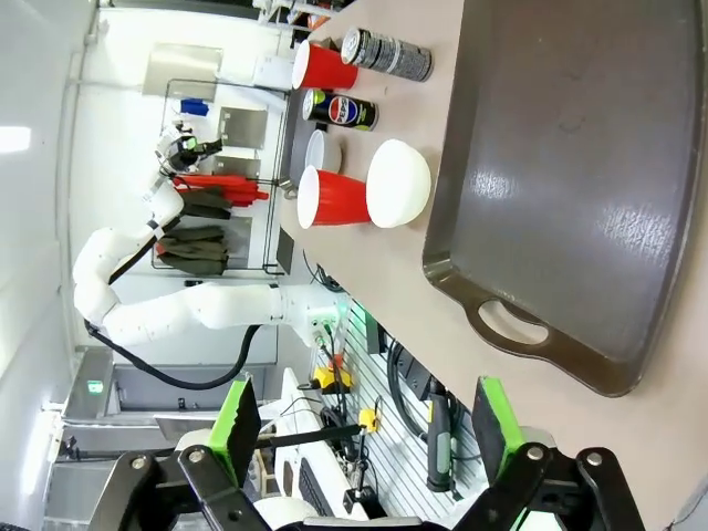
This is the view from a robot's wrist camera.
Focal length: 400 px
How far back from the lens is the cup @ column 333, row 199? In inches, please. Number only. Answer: 23.5
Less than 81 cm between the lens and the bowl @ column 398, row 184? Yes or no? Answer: yes
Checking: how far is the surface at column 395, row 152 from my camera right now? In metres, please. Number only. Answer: 0.476
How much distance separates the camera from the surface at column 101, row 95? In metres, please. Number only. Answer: 3.041
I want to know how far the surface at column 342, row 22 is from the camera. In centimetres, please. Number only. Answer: 78.7
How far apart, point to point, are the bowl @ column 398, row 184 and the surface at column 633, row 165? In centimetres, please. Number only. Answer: 27.7
